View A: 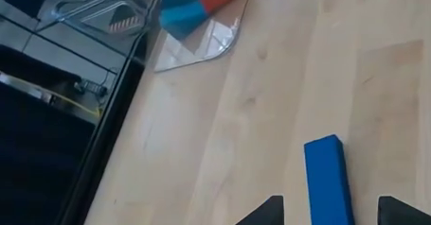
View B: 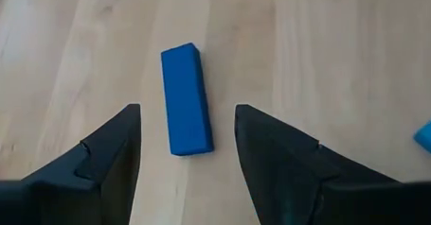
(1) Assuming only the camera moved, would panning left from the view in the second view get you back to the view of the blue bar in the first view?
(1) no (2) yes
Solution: (2)
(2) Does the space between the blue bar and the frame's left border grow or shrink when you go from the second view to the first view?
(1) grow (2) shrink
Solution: (1)
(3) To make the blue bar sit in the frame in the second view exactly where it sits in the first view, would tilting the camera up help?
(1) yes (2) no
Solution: (1)
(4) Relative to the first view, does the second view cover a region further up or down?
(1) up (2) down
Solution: (2)
